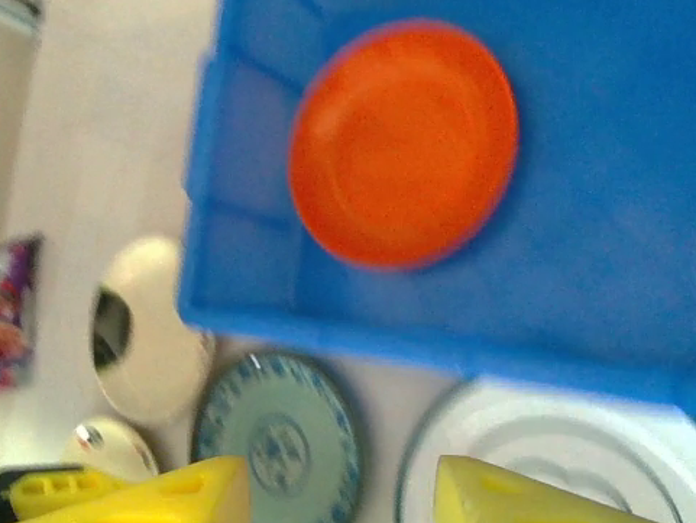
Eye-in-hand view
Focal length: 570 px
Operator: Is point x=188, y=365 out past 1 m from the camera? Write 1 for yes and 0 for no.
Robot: 0
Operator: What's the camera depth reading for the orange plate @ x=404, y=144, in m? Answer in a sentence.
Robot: From where the picture was taken, the orange plate @ x=404, y=144 is about 0.361 m away.
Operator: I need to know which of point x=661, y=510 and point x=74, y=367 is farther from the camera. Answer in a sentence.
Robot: Depth comparison of point x=661, y=510 and point x=74, y=367: the farther is point x=74, y=367.
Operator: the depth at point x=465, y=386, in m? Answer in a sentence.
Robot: The depth of point x=465, y=386 is 0.324 m.
